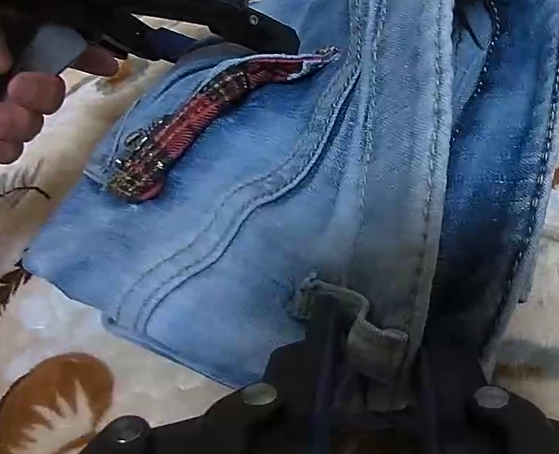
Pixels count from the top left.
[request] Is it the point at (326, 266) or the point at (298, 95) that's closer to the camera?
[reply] The point at (326, 266)
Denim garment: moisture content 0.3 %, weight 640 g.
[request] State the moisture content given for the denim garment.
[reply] The denim garment's moisture content is given as 0.3 %.
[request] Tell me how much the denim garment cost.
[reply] I can't tell the garment's price from a photo.
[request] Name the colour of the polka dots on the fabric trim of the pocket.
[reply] The trim is plaid, not polka-dotted.
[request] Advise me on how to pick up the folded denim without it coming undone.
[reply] Grip through several layers at once and lift slowly, supporting it from below if you can.
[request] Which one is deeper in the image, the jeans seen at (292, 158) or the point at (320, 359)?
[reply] The jeans seen at (292, 158)
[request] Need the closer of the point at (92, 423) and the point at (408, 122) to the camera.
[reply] The point at (408, 122)
